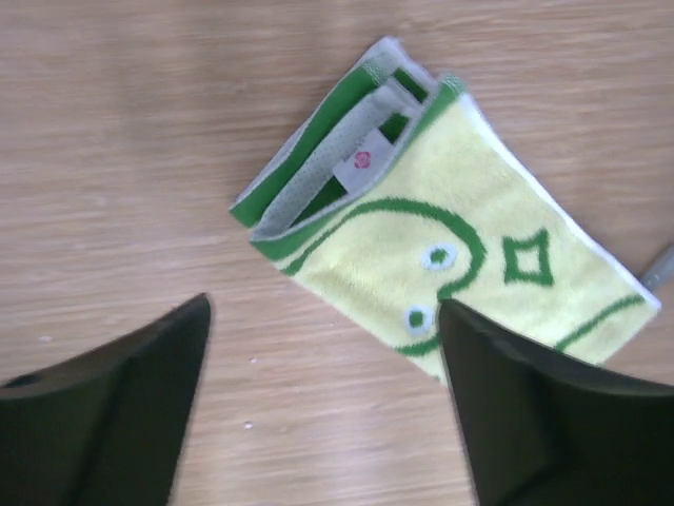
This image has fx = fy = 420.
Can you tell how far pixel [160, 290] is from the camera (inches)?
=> Its depth is about 9.7in.
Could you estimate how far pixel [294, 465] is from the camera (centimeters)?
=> Roughly 30.5cm from the viewpoint.
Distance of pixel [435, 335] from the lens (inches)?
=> Somewhere near 10.0in.
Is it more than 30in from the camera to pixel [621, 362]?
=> No
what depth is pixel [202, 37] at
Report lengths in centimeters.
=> Somewhere near 20.1cm.
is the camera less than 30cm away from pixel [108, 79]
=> Yes
